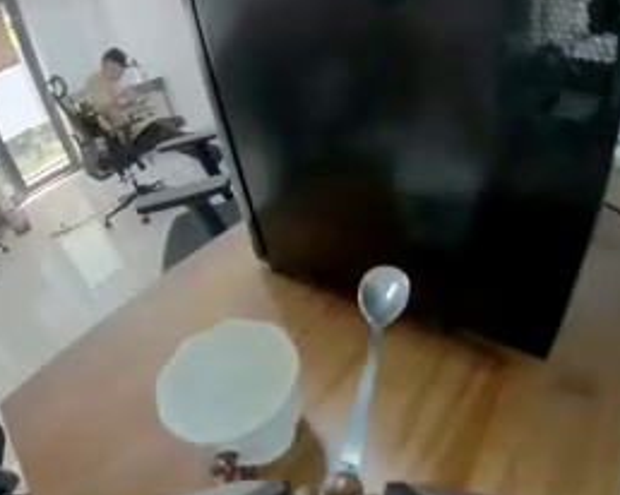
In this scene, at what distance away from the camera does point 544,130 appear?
187mm

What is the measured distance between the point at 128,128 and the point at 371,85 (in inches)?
104.06

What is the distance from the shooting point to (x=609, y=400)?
233 mm

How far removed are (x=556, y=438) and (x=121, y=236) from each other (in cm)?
293.3

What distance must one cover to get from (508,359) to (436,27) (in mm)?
276

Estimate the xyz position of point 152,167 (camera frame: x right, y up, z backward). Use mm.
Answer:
(-1533, 814, -3454)

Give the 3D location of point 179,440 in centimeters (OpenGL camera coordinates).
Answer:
(-12.2, -17.1, -28.9)

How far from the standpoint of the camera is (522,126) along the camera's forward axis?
19.5cm

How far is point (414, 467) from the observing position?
23.1cm

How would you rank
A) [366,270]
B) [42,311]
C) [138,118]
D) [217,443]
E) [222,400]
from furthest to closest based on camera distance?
[138,118] > [42,311] > [366,270] > [222,400] > [217,443]

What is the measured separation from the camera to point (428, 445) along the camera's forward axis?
24.4 cm

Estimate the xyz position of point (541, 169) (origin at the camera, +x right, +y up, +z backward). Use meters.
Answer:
(0.140, 0.052, -0.198)

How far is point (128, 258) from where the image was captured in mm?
2350

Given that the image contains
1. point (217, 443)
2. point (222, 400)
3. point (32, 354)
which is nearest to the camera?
point (217, 443)

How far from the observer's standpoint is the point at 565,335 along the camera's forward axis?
0.988 feet

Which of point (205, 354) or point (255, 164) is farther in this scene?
point (255, 164)

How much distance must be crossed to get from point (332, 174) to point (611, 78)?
0.217 meters

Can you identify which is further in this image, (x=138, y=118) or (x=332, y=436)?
(x=138, y=118)

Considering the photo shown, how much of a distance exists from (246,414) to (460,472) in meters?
0.164

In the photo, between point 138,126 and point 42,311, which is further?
point 138,126

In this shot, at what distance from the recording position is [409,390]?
0.290 metres

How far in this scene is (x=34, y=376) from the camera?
39.3 cm

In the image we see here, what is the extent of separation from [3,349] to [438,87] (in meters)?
2.692
